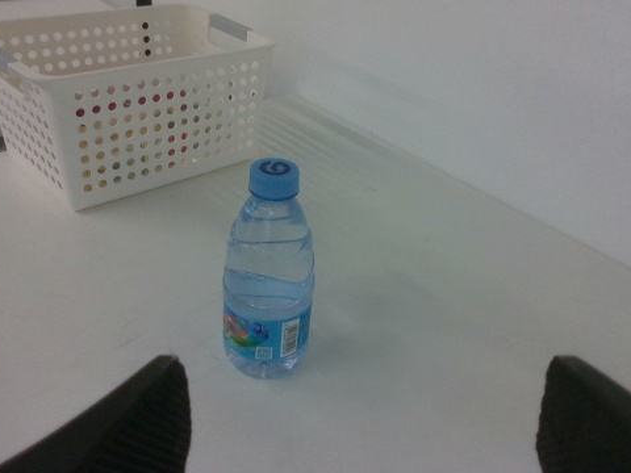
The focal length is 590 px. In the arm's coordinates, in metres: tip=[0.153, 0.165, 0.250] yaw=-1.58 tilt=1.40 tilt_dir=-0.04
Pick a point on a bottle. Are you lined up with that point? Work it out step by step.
Bottle: at (268, 264)
Spot straight below the gripper: below the image
Offset right in the image ~ -0.035 m
Offset up in the image ~ 0.233 m
Image right, in the arm's axes = (cos(yaw), sin(yaw)) = (cos(-1.58), sin(-1.58)) = (-0.009, -1.000)
Image up, in the arm's axes = (-sin(yaw), cos(yaw)) = (1.000, -0.009)
Move = offset right * image right + offset up * image up = -0.035 * (-0.009, -1.000) + 0.233 * (1.000, -0.009) = (0.233, 0.033) m
New position = tip + move = (0.153, 0.165) + (0.233, 0.033) = (0.386, 0.198) m
Length of the move = sqrt(0.233**2 + 0.033**2) = 0.235 m
Lined up (within 0.02 m)? 0.235 >= 0.02, so no
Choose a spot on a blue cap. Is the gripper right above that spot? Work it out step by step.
Blue cap: at (275, 172)
Spot straight below the gripper: below the image
Offset right in the image ~ -0.037 m
Offset up in the image ~ 0.249 m
Image right, in the arm's axes = (cos(yaw), sin(yaw)) = (cos(-1.58), sin(-1.58)) = (-0.009, -1.000)
Image up, in the arm's axes = (-sin(yaw), cos(yaw)) = (1.000, -0.009)
Move = offset right * image right + offset up * image up = -0.037 * (-0.009, -1.000) + 0.249 * (1.000, -0.009) = (0.249, 0.035) m
New position = tip + move = (0.153, 0.165) + (0.249, 0.035) = (0.402, 0.200) m
Length of the move = sqrt(0.249**2 + 0.035**2) = 0.251 m
Lined up (within 0.02 m)? 0.251 >= 0.02, so no
